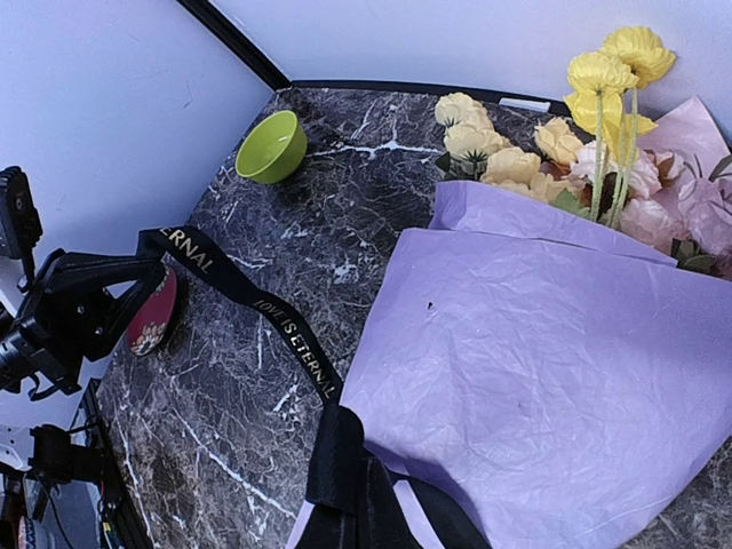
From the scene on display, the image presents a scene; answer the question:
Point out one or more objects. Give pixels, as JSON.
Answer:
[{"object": "green bowl", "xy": [272, 148]}]

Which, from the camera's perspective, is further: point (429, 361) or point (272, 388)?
point (272, 388)

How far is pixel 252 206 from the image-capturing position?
0.55 meters

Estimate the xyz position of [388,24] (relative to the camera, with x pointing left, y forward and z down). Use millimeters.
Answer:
(-39, 404, -301)

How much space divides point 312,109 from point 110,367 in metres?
0.59

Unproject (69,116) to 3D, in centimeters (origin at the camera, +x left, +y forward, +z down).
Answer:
(47.2, 48.9, -26.3)

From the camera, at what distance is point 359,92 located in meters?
0.52

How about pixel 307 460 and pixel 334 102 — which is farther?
pixel 334 102

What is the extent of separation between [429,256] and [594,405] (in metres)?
0.14

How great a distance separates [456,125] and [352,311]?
20.2 centimetres

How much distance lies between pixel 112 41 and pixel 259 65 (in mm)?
284

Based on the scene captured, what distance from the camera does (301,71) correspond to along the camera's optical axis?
648mm

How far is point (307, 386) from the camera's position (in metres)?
0.37

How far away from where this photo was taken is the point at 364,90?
0.52 m

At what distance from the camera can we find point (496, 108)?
0.38m

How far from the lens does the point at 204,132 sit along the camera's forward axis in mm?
668

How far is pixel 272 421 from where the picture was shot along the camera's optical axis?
37.6 centimetres
